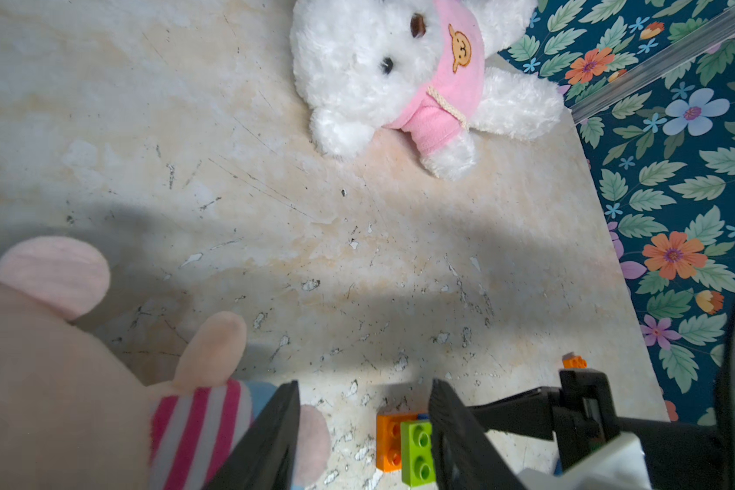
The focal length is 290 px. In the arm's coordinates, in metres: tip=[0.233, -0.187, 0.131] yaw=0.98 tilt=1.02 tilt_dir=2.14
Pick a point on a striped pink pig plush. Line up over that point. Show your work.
Striped pink pig plush: at (68, 425)
Where the gripper would land: (267, 385)
Error right in the picture ≈ -0.079 m
Error up in the picture ≈ -0.006 m
Picture right, in the arm's axes = (cos(yaw), sin(yaw)) = (cos(0.98), sin(0.98)) = (0.557, 0.830)
Picture up, in the arm's axes = (-sin(yaw), cos(yaw)) = (-0.830, 0.557)
Move = error right × picture right + error up × picture up = -0.079 × (0.557, 0.830) + (-0.006) × (-0.830, 0.557) = (-0.039, -0.069) m
Target = tip + move = (0.233, -0.187) + (-0.039, -0.069) = (0.194, -0.256) m
Distance to move = √((-0.039)² + (-0.069)²) = 0.079 m
Lined up before moving (within 0.02 m)? 0.079 ≥ 0.02, so no
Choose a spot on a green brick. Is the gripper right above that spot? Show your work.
Green brick: at (416, 431)
Where the gripper would land: (267, 385)
Error right in the picture ≈ 0.100 m
Error up in the picture ≈ -0.029 m
Picture right, in the arm's axes = (cos(yaw), sin(yaw)) = (cos(0.98), sin(0.98)) = (0.557, 0.830)
Picture up, in the arm's axes = (-sin(yaw), cos(yaw)) = (-0.830, 0.557)
Move = error right × picture right + error up × picture up = 0.100 × (0.557, 0.830) + (-0.029) × (-0.830, 0.557) = (0.080, 0.067) m
Target = tip + move = (0.233, -0.187) + (0.080, 0.067) = (0.313, -0.120) m
Distance to move = √(0.080² + 0.067²) = 0.104 m
Lined up (within 0.02 m)? 0.104 ≥ 0.02, so no
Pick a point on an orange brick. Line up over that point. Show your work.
Orange brick: at (390, 460)
Where the gripper would land: (267, 385)
Error right in the picture ≈ 0.092 m
Error up in the picture ≈ -0.048 m
Picture right, in the arm's axes = (cos(yaw), sin(yaw)) = (cos(0.98), sin(0.98)) = (0.557, 0.830)
Picture up, in the arm's axes = (-sin(yaw), cos(yaw)) = (-0.830, 0.557)
Move = error right × picture right + error up × picture up = 0.092 × (0.557, 0.830) + (-0.048) × (-0.830, 0.557) = (0.091, 0.050) m
Target = tip + move = (0.233, -0.187) + (0.091, 0.050) = (0.324, -0.137) m
Distance to move = √(0.091² + 0.050²) = 0.104 m
Lined up before moving (within 0.02 m)? 0.104 ≥ 0.02, so no
